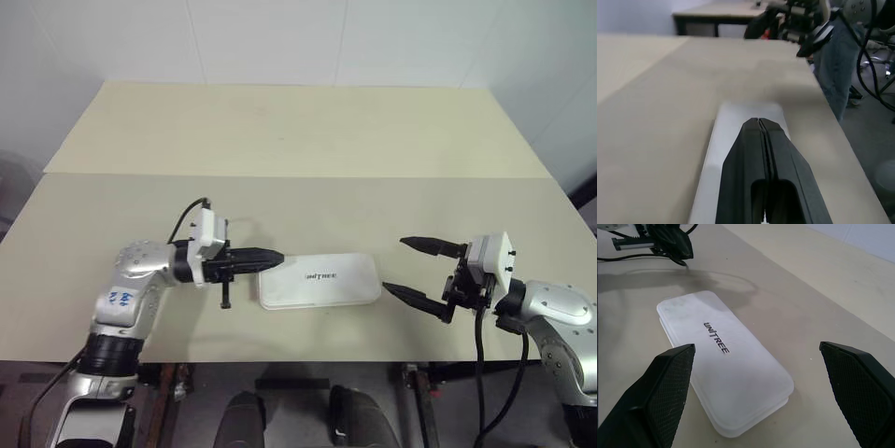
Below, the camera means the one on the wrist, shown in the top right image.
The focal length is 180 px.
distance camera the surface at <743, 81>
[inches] 15 in
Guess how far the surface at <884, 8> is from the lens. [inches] 11 in
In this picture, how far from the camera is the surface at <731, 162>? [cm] 7 cm
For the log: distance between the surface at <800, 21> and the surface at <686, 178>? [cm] 25 cm
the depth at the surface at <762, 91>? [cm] 34 cm
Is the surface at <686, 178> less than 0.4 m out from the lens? Yes
